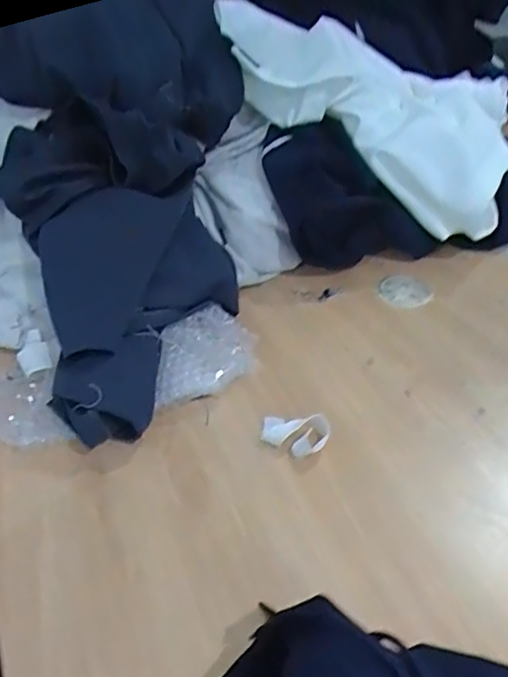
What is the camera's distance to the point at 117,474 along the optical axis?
1.654ft

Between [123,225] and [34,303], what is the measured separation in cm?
12.9

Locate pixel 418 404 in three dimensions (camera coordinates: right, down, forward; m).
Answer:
(0.158, 0.063, 0.547)

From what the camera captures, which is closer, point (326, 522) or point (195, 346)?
point (326, 522)

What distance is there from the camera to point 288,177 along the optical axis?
0.679m

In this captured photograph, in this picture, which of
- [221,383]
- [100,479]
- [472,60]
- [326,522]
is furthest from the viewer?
[472,60]

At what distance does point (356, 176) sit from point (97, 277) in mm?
328

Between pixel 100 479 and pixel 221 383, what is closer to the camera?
pixel 100 479

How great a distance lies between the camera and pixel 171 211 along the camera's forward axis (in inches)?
24.84

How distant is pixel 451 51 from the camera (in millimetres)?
914

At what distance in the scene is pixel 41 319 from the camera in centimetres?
61.5

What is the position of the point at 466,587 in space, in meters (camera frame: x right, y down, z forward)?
(0.152, 0.178, 0.405)

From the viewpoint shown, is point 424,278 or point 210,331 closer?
point 210,331

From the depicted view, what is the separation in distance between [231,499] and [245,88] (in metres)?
0.532

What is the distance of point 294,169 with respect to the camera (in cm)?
67.8

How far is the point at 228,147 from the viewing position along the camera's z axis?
2.489 feet

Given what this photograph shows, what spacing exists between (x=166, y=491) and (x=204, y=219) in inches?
13.37

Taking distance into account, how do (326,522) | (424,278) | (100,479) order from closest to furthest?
(326,522) < (100,479) < (424,278)

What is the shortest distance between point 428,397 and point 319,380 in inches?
4.21

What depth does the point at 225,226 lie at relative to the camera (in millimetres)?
706

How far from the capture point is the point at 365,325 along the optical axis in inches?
25.30

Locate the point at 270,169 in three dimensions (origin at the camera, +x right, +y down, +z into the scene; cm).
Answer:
(2.1, -20.8, 70.8)

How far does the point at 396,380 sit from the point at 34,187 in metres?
0.442
